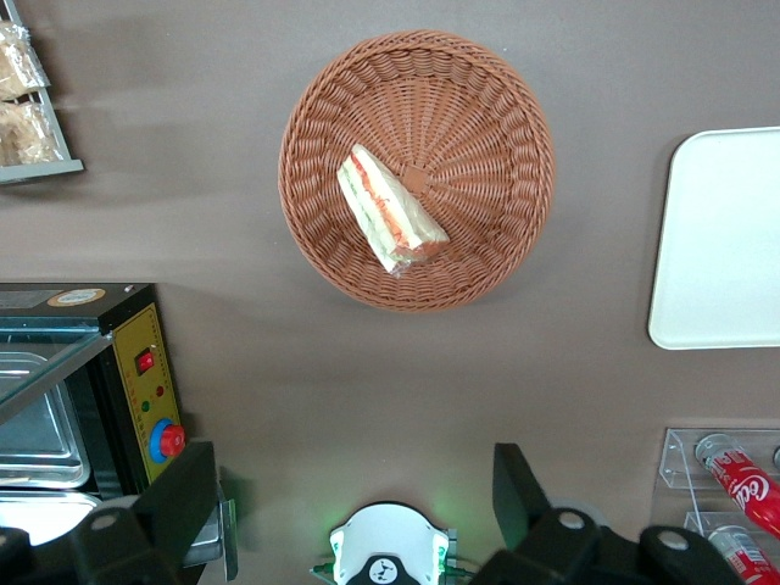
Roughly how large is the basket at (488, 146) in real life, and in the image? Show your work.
Actual span ≈ 29.2 cm
Edges: (416, 31), (416, 310)
Apparent span = 310 - 31 = 279 px
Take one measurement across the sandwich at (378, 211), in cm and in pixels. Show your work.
Actual span ≈ 6.4 cm
Edges: (360, 228), (405, 189)
Apparent span = √((405 - 360)² + (228 - 189)²) = 60 px
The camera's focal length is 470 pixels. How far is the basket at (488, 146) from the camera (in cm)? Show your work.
Distance from the camera = focal length · actual span / apparent span = 470 · 29.2 / 279 = 49.2 cm
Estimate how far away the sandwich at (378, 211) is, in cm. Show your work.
Distance from the camera = focal length · actual span / apparent span = 470 · 6.4 / 60 = 50.1 cm
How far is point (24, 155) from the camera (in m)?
0.541
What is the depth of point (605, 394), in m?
0.645
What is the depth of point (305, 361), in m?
0.658
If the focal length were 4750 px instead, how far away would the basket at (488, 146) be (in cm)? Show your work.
Distance from the camera = focal length · actual span / apparent span = 4750 · 29.2 / 279 = 497.1 cm
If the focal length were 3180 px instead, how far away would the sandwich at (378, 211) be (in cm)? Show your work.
Distance from the camera = focal length · actual span / apparent span = 3180 · 6.4 / 60 = 339.2 cm
